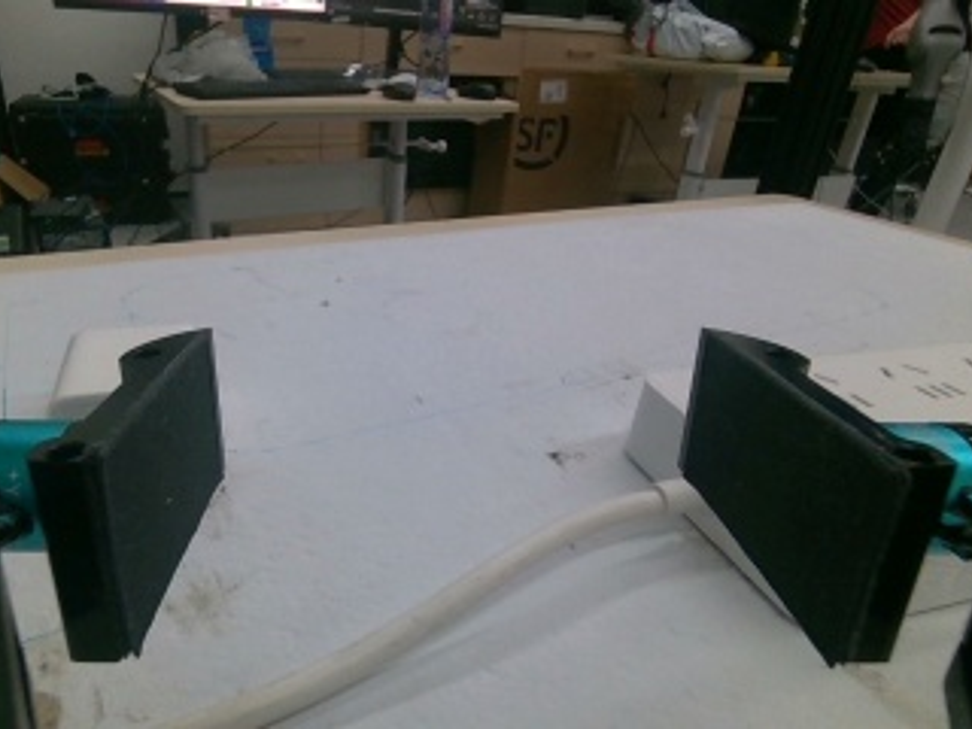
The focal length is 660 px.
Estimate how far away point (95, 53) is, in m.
2.58
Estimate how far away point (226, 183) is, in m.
1.79
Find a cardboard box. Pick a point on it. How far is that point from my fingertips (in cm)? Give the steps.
Where the fingertips would meet: at (451, 408), depth ≈ 11.4 cm
Cardboard box: at (545, 156), depth ≈ 261.7 cm
Ahead = object depth − fingertip depth = 261.7 − 11.4 = 250.3 cm
Right of the fingertips ≈ 58.5 cm
Down from the fingertips ≈ -83.5 cm
Total distance = √(ahead² + right² + down²) = √(250.3² + 58.5² + (-83.5)²) = 270.3 cm
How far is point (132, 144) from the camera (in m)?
2.51
